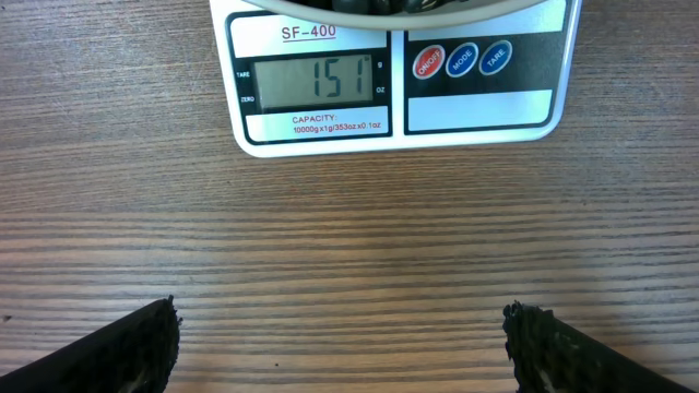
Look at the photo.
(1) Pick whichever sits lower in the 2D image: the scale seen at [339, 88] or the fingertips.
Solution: The fingertips are lower in the 2D image.
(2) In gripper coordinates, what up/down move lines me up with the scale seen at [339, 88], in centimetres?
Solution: You'd move 4.6 cm up.
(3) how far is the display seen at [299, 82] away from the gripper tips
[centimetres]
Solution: 10.6 cm.
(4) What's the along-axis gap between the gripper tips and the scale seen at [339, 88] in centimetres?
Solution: That'd be 9.1 cm.
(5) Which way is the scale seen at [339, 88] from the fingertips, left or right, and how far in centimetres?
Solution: From here, 0.4 cm left.
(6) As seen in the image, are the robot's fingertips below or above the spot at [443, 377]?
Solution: The robot's fingertips appear above the spot at [443, 377] in the image.
